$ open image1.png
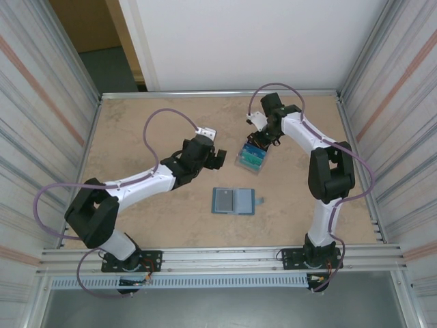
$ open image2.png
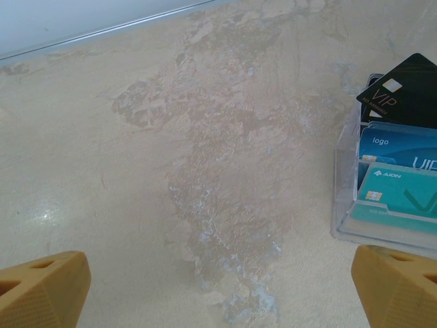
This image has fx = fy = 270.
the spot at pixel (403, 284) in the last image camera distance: 6.8 centimeters
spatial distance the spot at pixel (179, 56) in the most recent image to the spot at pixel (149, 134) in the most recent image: 13.0 centimeters
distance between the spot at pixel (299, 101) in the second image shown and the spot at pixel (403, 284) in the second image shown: 26.6 centimeters
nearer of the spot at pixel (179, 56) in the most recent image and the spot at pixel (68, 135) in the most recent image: the spot at pixel (68, 135) in the most recent image
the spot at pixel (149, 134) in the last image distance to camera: 30.2 centimeters
